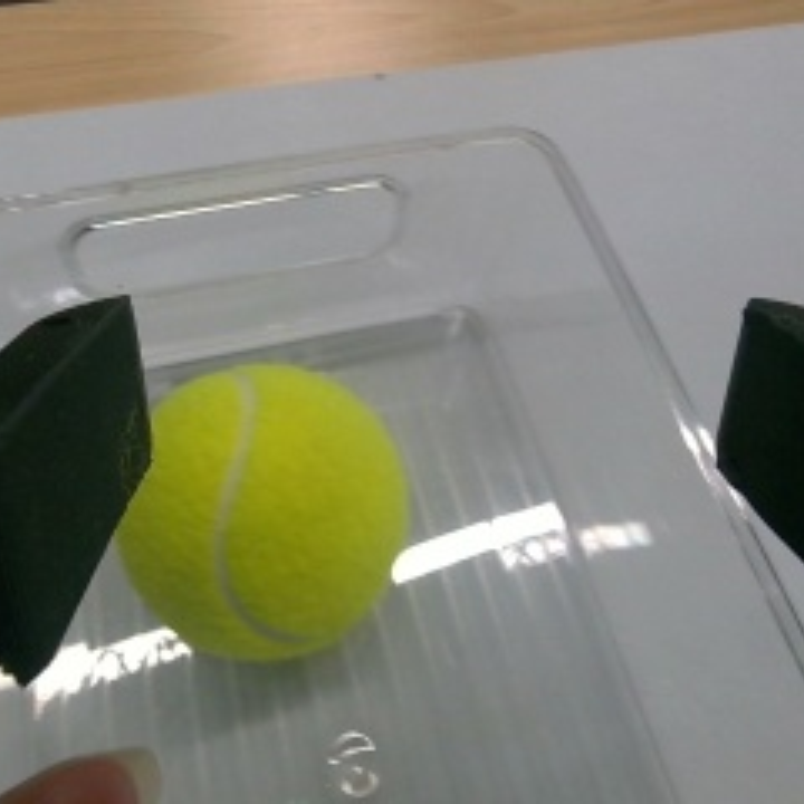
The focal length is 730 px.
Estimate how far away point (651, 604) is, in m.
0.205
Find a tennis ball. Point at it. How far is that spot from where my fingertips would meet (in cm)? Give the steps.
Where the fingertips would meet: at (420, 371), depth ≈ 10.8 cm
Tennis ball: at (262, 527), depth ≈ 14.6 cm
Ahead = object depth - fingertip depth = 14.6 - 10.8 = 3.8 cm
Right of the fingertips ≈ -3.0 cm
Down from the fingertips ≈ 3.0 cm
Total distance = √(ahead² + right² + down²) = √(3.8² + (-3.0)² + 3.0²) = 5.7 cm
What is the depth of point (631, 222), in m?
0.273
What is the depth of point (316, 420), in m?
0.154
